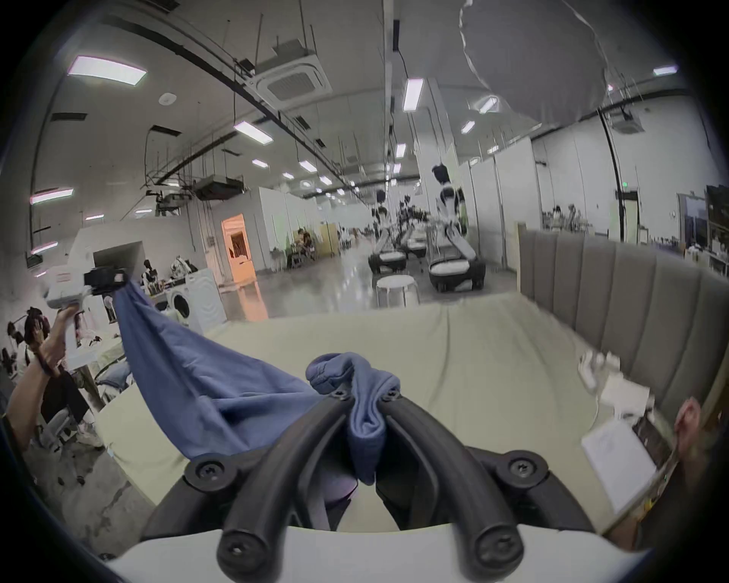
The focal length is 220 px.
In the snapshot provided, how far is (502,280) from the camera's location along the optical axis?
8.478 feet

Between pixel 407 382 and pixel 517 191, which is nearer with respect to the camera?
pixel 407 382

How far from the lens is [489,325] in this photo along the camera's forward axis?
76.7 centimetres

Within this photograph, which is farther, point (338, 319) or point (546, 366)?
point (338, 319)

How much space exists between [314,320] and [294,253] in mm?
6723

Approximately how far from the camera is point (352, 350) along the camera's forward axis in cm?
79.4

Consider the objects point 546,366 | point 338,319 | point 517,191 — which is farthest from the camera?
point 517,191

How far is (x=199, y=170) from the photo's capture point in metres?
5.58

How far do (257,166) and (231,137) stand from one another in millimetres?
4832

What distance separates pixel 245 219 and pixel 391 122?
613.1cm

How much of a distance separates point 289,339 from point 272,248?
282.31 inches

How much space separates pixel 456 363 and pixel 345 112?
8099mm

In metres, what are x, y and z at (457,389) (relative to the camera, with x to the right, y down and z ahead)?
(0.246, 0.258, 0.499)

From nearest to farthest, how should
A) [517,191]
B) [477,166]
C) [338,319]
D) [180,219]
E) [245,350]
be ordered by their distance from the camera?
[245,350] < [338,319] < [517,191] < [477,166] < [180,219]

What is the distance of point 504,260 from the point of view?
297.9cm

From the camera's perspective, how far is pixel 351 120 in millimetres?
6189

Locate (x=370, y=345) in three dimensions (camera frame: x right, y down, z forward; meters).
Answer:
(0.023, 0.205, 0.814)

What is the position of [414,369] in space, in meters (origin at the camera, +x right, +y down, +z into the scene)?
(0.152, 0.237, 0.625)

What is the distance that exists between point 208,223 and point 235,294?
3.97 m

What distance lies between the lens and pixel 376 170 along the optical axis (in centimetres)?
799.4

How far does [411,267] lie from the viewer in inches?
169.57

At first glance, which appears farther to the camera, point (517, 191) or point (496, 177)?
point (496, 177)

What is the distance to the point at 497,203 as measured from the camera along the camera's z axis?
2.81m
